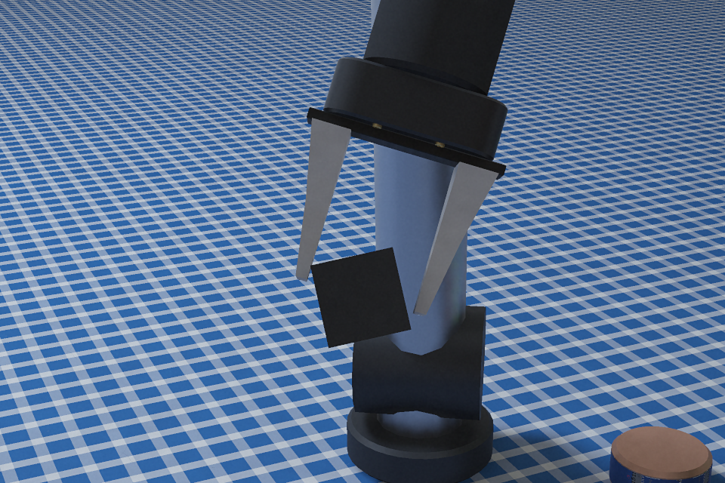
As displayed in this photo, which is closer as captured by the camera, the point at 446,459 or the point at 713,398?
the point at 446,459

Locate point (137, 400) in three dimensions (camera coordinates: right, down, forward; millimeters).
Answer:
(-222, 157, 1196)

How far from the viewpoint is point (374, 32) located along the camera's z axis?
0.635 m

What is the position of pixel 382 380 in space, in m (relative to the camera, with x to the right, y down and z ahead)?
(0.017, 0.118, 1.028)

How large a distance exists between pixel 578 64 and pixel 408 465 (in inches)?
69.00

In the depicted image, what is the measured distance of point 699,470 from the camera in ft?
3.314

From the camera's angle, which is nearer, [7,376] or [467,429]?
[467,429]

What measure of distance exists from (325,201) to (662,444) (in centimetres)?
53.5

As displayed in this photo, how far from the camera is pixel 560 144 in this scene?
2047 millimetres

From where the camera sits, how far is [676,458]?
1024mm

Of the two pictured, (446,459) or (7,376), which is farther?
(7,376)

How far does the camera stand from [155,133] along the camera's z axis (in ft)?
6.946

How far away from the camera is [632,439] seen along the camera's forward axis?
1.054m

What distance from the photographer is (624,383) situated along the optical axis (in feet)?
4.035

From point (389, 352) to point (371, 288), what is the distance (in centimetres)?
41.4

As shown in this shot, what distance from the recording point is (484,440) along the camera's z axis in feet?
3.477

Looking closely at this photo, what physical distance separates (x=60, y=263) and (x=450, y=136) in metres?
1.015
